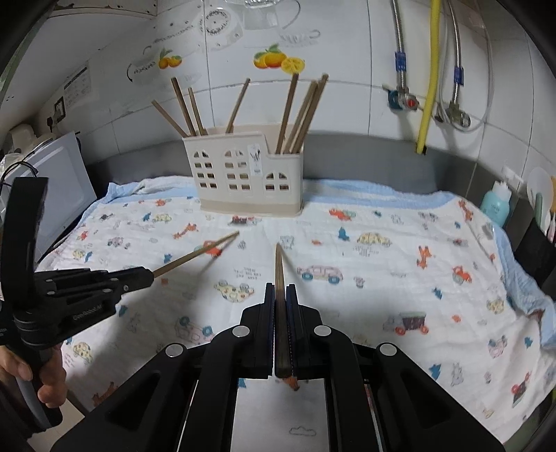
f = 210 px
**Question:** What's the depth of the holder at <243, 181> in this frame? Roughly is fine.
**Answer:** 33 centimeters

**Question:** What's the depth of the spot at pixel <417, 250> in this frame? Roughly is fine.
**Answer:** 27 centimeters

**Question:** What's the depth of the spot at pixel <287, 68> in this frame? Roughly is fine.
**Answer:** 32 centimeters

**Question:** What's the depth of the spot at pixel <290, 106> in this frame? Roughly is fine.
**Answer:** 22 centimeters

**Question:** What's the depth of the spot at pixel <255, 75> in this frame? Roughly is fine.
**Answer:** 34 centimeters

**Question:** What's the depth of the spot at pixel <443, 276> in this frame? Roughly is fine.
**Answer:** 23 centimeters

